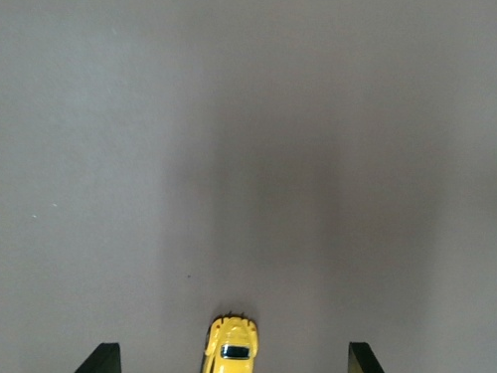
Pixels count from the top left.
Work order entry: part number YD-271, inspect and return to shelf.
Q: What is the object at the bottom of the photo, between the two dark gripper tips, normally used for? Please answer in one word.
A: Play
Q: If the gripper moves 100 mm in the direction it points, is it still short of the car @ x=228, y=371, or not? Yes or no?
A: yes
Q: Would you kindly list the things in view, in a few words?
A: Toy car, two dark gripper tips, flat surface
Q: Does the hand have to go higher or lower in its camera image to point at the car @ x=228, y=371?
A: down
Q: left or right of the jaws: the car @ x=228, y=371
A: left
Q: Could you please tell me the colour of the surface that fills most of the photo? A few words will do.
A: Plain grey
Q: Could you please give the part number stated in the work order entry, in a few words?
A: YD-271
